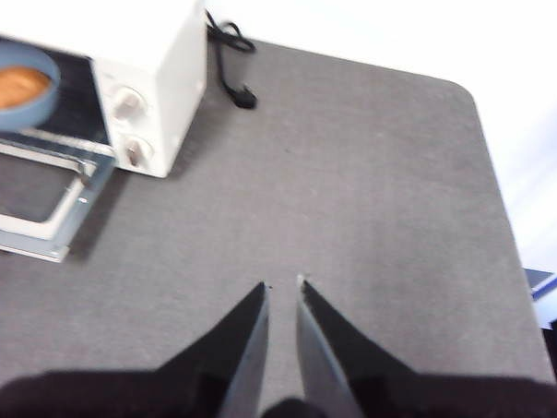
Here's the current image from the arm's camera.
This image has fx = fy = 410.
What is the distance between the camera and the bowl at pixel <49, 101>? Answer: Around 491 mm.
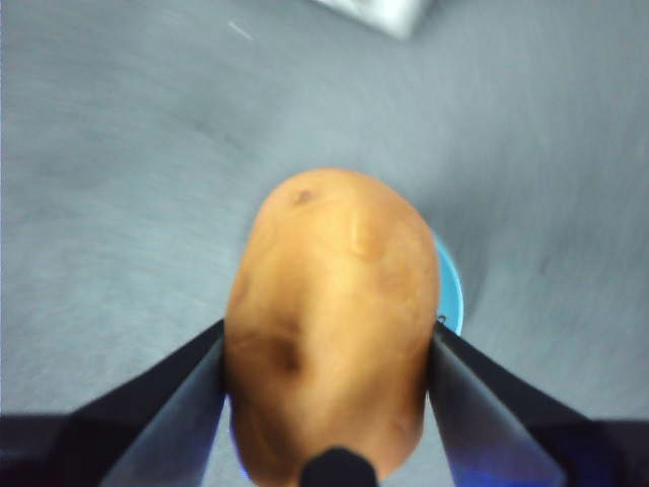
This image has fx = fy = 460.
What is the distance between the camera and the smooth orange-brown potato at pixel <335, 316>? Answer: Around 96 mm.
